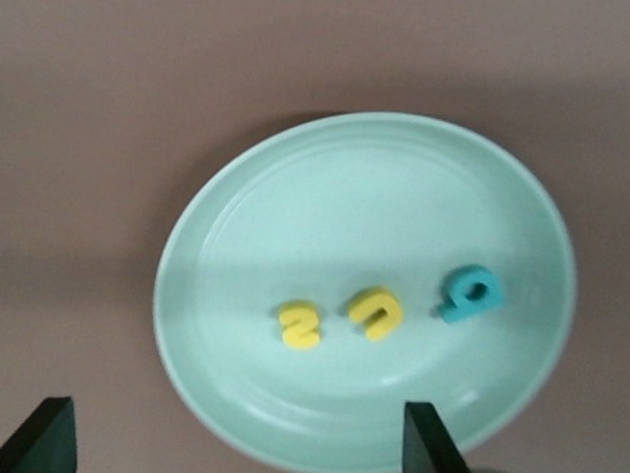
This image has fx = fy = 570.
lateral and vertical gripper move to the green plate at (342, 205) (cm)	right 4.1; up 4.8
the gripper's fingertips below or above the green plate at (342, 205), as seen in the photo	below
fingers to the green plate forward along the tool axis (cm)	11.4
